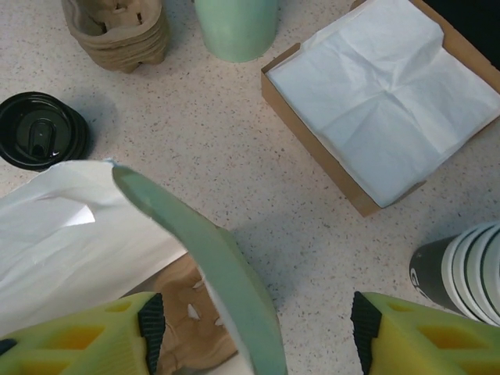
> With col = 1 - int(2 * x / width), which index would the paper bag at <66, 266> get, column 1 or column 0?
column 1
> As a diptych made by cutting this image in two, which panel shows the part of the paper bag at <66, 266>, right or left?
left
